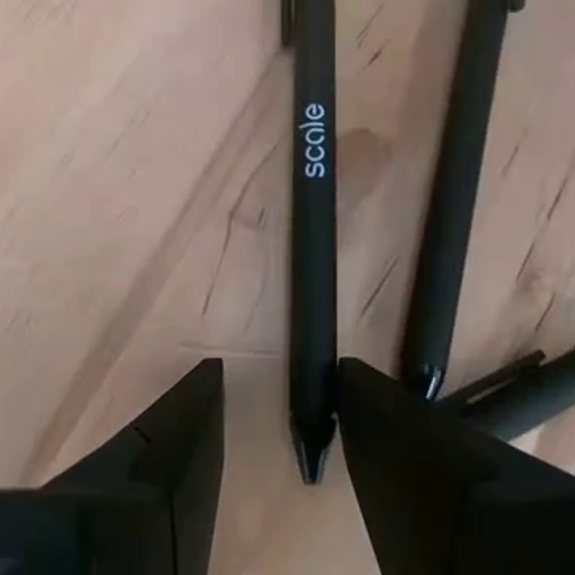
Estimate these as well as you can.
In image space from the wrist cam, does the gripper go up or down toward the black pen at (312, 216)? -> up
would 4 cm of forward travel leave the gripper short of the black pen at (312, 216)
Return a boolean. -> false
